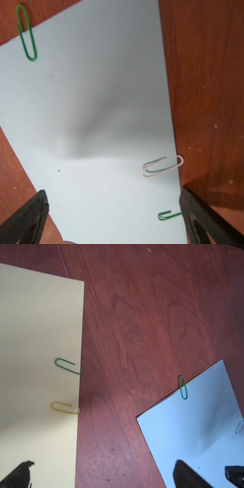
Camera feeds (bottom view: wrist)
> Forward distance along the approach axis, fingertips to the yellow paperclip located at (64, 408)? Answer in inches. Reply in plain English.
In the pointing direction, the distance still to close between the jaws and the yellow paperclip located at (64, 408) is 2.4 in.
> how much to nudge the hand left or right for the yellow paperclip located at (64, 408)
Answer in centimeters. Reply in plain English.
The left-right offset of the yellow paperclip located at (64, 408) with respect to the end effector is 3.9 cm to the left.
